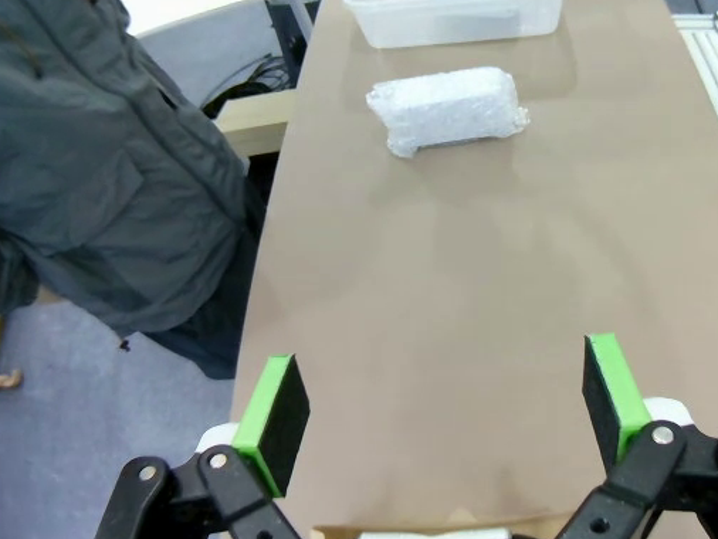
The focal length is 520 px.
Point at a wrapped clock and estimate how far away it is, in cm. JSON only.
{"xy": [447, 107], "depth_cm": 59.0}
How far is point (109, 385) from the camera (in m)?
1.474
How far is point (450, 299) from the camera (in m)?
0.538
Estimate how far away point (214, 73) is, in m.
2.319
